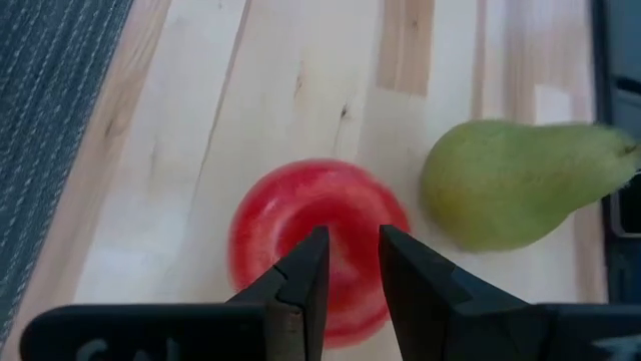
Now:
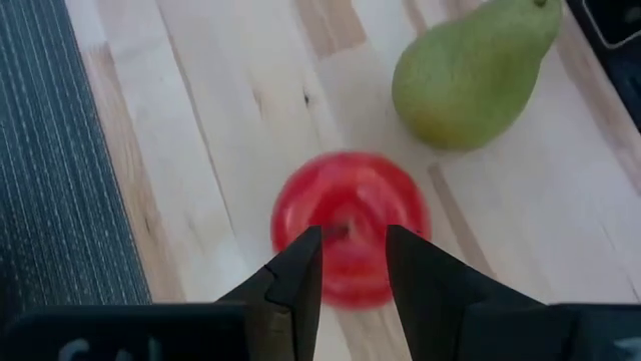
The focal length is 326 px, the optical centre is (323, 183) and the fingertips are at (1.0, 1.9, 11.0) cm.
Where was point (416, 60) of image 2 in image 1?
[471, 138]
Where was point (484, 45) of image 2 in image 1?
[551, 158]
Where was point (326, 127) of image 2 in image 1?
[346, 149]
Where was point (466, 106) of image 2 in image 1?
[497, 203]
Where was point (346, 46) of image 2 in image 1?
[405, 91]
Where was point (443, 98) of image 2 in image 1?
[481, 184]
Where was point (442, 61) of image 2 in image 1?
[498, 152]
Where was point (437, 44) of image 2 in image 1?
[500, 135]
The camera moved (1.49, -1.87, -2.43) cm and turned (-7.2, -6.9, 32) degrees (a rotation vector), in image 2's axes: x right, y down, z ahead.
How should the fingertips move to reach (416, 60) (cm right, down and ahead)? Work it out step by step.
In image 1: (471, 138)
Lens distortion: small
Without the rotation = (471, 138) rotated by (7.2, 6.9, -32) degrees = (462, 2)
Shift in y = 2 − 60 = -58 px
Pixels from centre = 2 − 183 = -181 px
Depth = (focal length × move down − pixels from centre × move ahead) ÷ shift = (326 × (-1.87) − (-181) × (-2.43)) ÷ (-58) = (-609.62 − 439.83) ÷ (-58) = -1049.45 ÷ (-58) = 18.1 cm
Right of the camera = (x − centre x) × depth ÷ focal length = (416 − 323) × 18.1 ÷ 326 = 5.2 cm
Down from the camera = (y − centre y) × depth ÷ focal length = (60 − 183) × 18.1 ÷ 326 = -6.8 cm
From the fingertips = (right, down, depth) − fingertips = (5.2, -6.8, 18.1) − (1.0, 1.9, 11.0) = (4.2, -8.7, 7.1) cm
Between the fingers? no
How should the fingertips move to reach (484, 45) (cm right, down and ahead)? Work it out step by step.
In image 1: (551, 158)
Lens distortion: small
Without the rotation = (551, 158) rotated by (7.2, 6.9, -32) degrees = (557, -33)
Shift in y = -33 − 45 = -78 px
Pixels from centre = -33 − 183 = -216 px
Depth = (focal length × move down − pixels from centre × move ahead) ÷ shift = (326 × (-1.87) − (-216) × (-2.43)) ÷ (-78) = (-609.62 − 524.88) ÷ (-78) = -1134.5 ÷ (-78) = 14.5 cm
Right of the camera = (x − centre x) × depth ÷ focal length = (484 − 323) × 14.5 ÷ 326 = 7.2 cm
Down from the camera = (y − centre y) × depth ÷ focal length = (45 − 183) × 14.5 ÷ 326 = -6.1 cm
From the fingertips = (right, down, depth) − fingertips = (7.2, -6.1, 14.5) − (1.0, 1.9, 11.0) = (6.2, -8.0, 3.5) cm
Between the fingers? no
